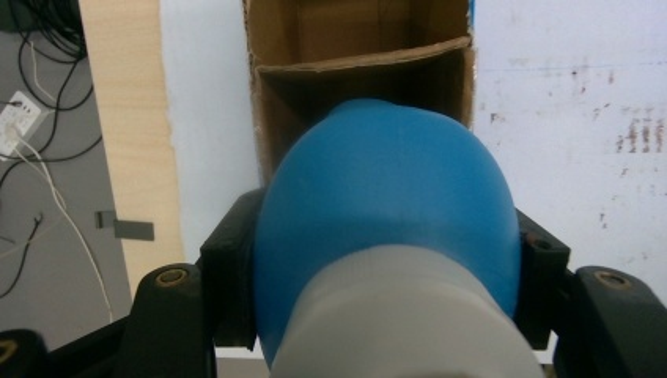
1. please estimate depth for the spot at pixel column 386, row 22
I need it in mm. Just the number.
296
2. Let me check the distance from the spot at pixel column 524, row 100 to the spot at pixel column 386, row 22. I need it in mm. Just the number.
143
3. So how far is the spot at pixel column 136, row 208 from the spot at pixel column 3, row 238? I need it in mm. Just the number.
1257
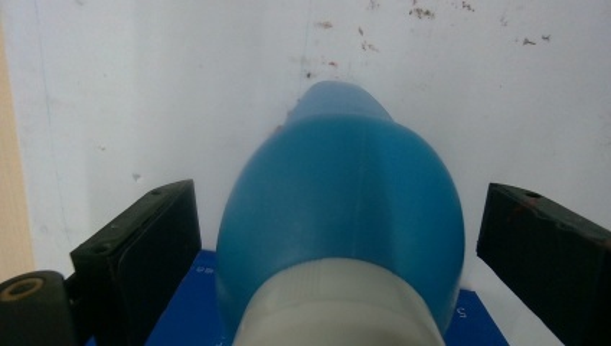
4. please estimate depth for the spot at pixel column 144, row 234
I need it in mm. Just the number.
69
5. Let me check the distance from the spot at pixel column 144, row 234 to the spot at pixel column 471, row 258. I need it in mm. Just the number.
254
6. So how far is the spot at pixel column 208, row 235 from the spot at pixel column 567, row 153? I need it in mm. Just the number.
274
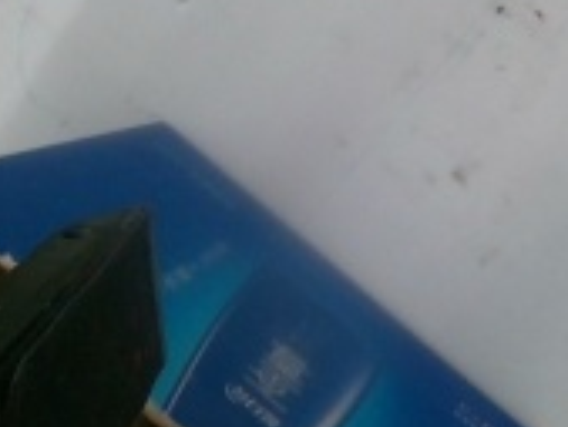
7. please estimate depth for the spot at pixel column 428, row 72
I need it in mm. Just the number.
328
8. Let me check the distance from the spot at pixel column 404, row 331 to the spot at pixel column 354, row 18. I need it in mm. Just the number.
153
9. So how far is the spot at pixel column 226, row 196 from the spot at pixel column 428, row 72? I need it in mm. Just the number.
111
